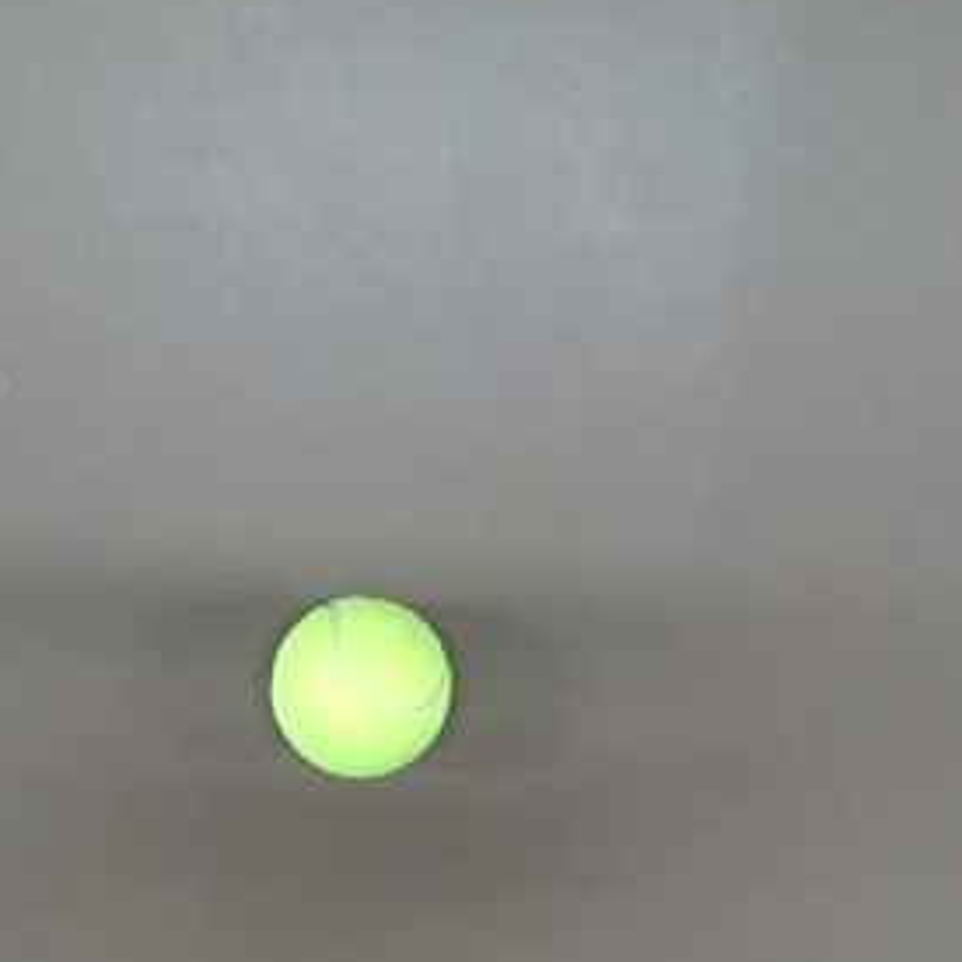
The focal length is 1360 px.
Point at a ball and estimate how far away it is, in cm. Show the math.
Location: (365, 690)
Endpoints: (271, 687), (453, 687)
Apparent span = 453 − 271 = 182 px
Physical span ≈ 6.0 cm
Distance from the camera = focal length × physical span ÷ apparent span = 1360 × 6.0 ÷ 182 = 44.8 cm
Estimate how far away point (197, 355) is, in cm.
50.4
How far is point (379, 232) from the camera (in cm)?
49.5
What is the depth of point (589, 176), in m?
0.491
